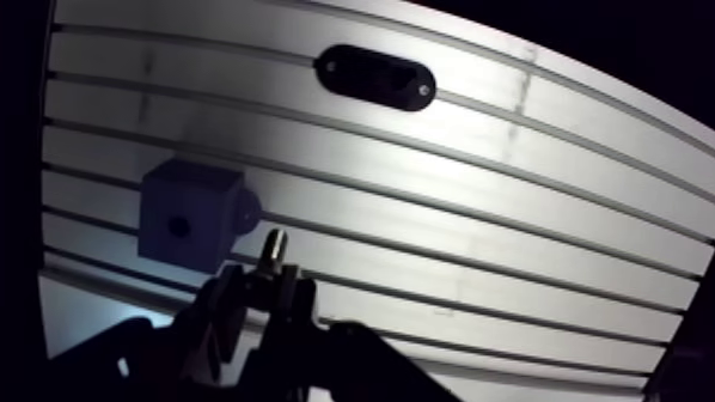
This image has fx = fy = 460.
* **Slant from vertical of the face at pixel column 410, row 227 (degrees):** 90
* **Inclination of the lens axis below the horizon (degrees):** 73
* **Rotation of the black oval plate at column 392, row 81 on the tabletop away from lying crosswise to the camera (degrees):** 14
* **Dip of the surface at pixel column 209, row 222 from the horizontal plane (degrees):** 1
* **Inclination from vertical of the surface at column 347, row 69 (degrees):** 85
